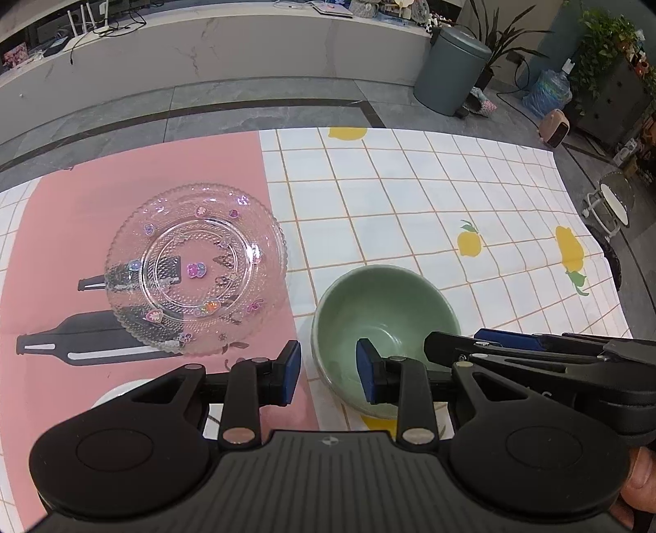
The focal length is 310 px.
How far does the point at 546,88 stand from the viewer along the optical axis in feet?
4.852

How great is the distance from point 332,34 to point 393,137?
1.029 meters

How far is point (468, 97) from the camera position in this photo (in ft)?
4.147

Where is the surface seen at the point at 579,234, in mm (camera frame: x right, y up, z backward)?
(422, 67, -385)

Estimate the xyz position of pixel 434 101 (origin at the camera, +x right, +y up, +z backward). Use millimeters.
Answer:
(491, 803, -1207)

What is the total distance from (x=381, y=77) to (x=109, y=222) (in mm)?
1415

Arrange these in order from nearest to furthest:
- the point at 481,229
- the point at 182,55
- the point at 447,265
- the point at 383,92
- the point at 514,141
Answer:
the point at 447,265 → the point at 481,229 → the point at 182,55 → the point at 383,92 → the point at 514,141

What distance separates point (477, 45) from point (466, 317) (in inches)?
51.38

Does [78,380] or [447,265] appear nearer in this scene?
[78,380]

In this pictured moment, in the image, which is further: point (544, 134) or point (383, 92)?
point (544, 134)

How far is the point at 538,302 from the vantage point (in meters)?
0.291

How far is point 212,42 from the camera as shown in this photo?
0.873m

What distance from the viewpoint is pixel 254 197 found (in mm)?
275

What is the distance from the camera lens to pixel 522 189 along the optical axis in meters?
0.385

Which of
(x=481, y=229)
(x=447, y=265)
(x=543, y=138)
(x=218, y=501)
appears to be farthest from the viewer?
(x=543, y=138)

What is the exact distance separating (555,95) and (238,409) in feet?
8.282

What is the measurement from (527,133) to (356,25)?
4.047 feet

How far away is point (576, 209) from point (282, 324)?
1701mm

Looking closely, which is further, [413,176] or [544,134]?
[544,134]

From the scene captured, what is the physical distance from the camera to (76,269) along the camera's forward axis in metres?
0.205

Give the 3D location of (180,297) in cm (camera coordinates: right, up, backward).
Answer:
(-11.5, -1.9, -21.7)

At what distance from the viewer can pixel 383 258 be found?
0.272 metres

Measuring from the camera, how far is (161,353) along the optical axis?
0.638ft
